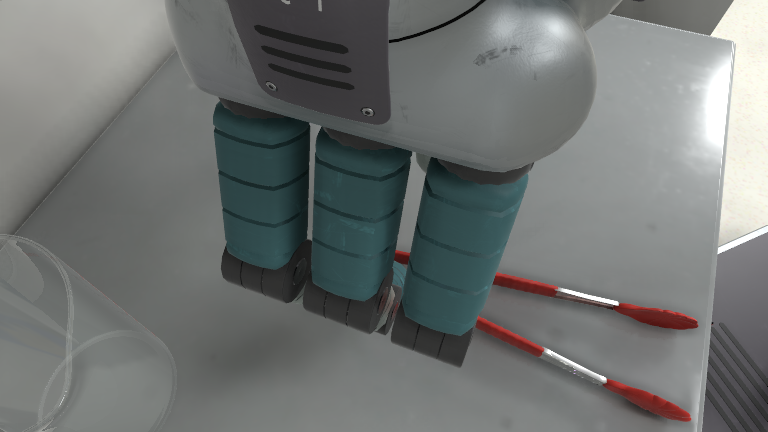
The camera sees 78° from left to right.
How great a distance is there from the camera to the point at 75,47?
42.5 centimetres

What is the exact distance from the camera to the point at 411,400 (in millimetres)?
341

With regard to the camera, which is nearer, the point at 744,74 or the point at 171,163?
the point at 171,163

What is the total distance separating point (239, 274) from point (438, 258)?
85mm

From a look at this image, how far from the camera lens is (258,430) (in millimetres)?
335

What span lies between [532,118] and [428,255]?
0.199 feet

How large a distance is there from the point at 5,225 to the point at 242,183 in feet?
1.25

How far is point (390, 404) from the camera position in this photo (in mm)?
340

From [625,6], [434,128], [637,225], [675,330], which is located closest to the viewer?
[434,128]

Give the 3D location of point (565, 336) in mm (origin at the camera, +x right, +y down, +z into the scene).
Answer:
(137, 91, 359)

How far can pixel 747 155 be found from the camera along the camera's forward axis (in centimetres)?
144.5

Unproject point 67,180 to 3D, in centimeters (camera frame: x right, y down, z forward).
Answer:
(-29.9, -3.4, 45.0)

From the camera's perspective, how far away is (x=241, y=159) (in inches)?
6.11

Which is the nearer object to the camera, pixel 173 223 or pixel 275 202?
pixel 275 202

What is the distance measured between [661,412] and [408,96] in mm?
321

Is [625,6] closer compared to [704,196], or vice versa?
[704,196]

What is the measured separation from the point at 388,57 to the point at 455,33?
14 mm

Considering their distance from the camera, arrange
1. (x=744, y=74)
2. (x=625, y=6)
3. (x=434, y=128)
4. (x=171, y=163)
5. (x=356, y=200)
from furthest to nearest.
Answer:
(x=744, y=74)
(x=625, y=6)
(x=171, y=163)
(x=356, y=200)
(x=434, y=128)

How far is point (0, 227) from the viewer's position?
0.41 metres

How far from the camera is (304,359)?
358 millimetres

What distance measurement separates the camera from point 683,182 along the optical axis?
42.1 centimetres

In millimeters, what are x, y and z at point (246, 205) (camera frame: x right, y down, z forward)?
(-48, -4, 166)

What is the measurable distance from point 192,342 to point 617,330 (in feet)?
1.07
